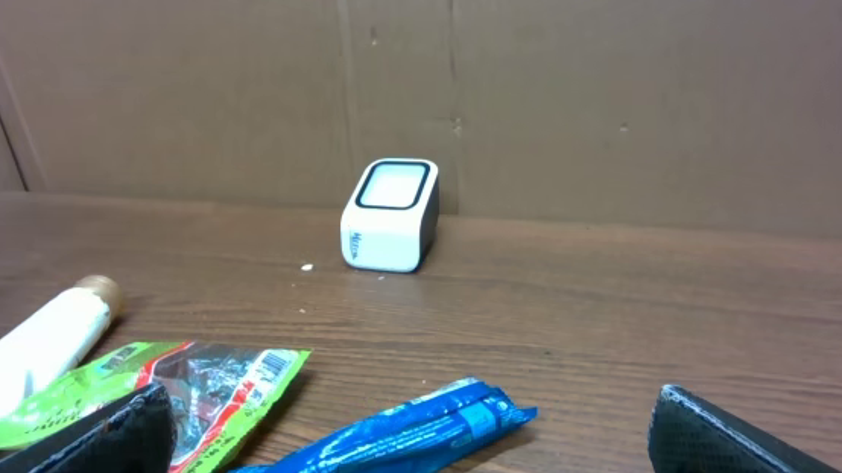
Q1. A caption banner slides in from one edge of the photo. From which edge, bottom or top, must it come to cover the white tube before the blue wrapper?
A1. top

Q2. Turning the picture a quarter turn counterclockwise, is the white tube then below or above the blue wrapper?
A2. below

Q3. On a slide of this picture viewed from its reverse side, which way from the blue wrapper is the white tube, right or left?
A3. right

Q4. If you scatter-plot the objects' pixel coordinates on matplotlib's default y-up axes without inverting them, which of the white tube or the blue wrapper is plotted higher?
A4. the blue wrapper

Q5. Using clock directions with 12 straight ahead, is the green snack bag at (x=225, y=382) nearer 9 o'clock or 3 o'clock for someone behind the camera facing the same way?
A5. 9 o'clock

